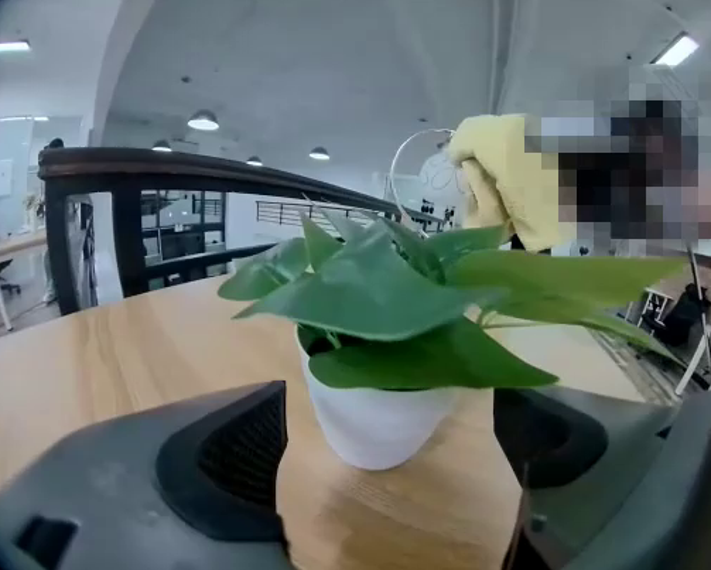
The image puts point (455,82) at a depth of 250.8 cm.
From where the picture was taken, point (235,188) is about 49.9 cm away.
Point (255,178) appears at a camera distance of 52.6 cm.
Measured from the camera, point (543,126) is 8.9 cm away.
